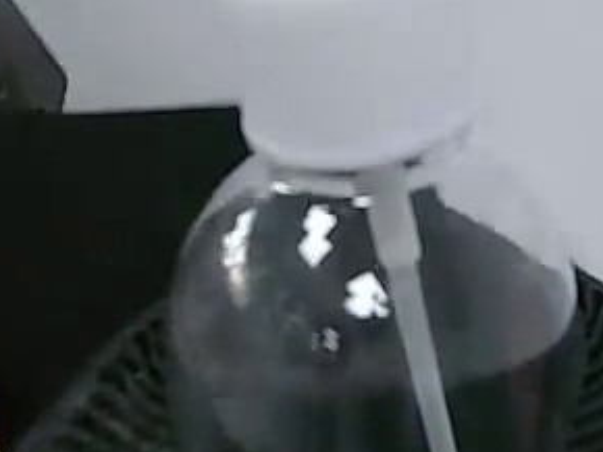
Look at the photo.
Checking: how far is the point at (581, 213) from my camera right now? (Unit: centimetres) Reply in plain English. Answer: Close to 54 cm.
I want the one farther from the camera, the point at (196, 28) or the point at (105, 230). Reply in plain English. Answer: the point at (196, 28)
Tell me the distance between the camera and the point at (562, 17). (Unit: centimetres) Reply in plain English. Answer: 53 cm or so.
What is the direct line distance between the point at (105, 230) and the point at (196, 28)? (Unit: centimetres) Reply in plain English. Answer: 40 cm or so.
Can you tell how far the point at (92, 244) is from the camera? (Unit: centimetres) Reply in plain English. Answer: 46 cm or so.
distance from camera to the point at (71, 215)? (Unit: centimetres) Reply in plain English. Answer: Its depth is about 47 cm.
How far are the point at (92, 244) and the point at (71, 215) from each other? (Unit: centimetres) Reply in plain English. Answer: About 2 cm.
